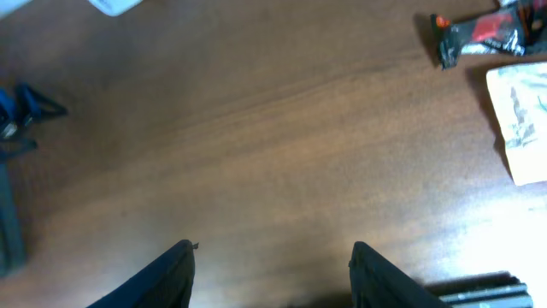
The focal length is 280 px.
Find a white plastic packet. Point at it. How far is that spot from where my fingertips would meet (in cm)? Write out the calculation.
Where the fingertips would meet: at (270, 254), depth ≈ 9.5 cm
White plastic packet: at (517, 81), depth ≈ 35.7 cm
Forward = object depth - fingertip depth = 35.7 - 9.5 = 26.2 cm
Right of the fingertips ≈ 32.1 cm
Down from the fingertips ≈ -12.7 cm
Straight-line distance = sqrt(forward^2 + right^2 + down^2) = sqrt(26.2^2 + 32.1^2 + (-12.7)^2) = 43.3 cm
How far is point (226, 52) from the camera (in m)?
0.481
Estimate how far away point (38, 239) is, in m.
0.582
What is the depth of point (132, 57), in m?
0.535
